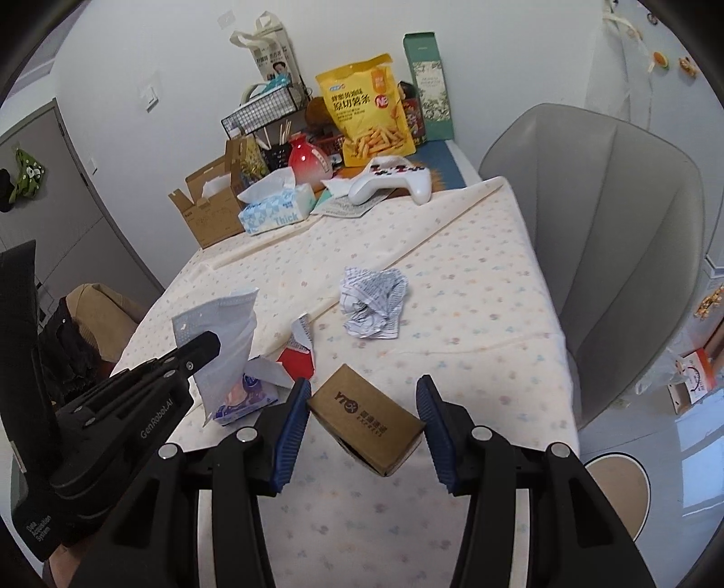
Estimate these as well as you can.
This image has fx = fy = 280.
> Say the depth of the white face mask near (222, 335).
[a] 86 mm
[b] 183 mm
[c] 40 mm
[b]
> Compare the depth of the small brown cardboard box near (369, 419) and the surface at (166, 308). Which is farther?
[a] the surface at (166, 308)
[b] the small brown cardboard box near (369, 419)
[a]
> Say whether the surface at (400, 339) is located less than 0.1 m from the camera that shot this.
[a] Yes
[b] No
[b]
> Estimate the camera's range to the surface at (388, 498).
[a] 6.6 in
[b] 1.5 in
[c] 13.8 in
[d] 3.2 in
[a]
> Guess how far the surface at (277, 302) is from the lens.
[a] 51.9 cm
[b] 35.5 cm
[b]
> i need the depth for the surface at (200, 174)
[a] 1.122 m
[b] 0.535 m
[b]
